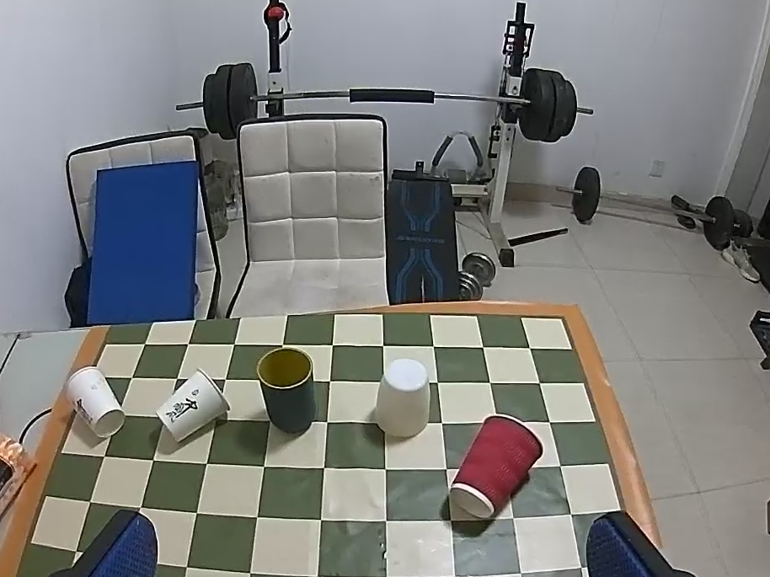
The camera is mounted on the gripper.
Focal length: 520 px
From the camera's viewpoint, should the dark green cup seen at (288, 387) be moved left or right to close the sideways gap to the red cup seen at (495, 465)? Right
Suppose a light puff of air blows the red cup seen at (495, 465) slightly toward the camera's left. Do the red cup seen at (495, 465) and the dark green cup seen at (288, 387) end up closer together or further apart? Closer together
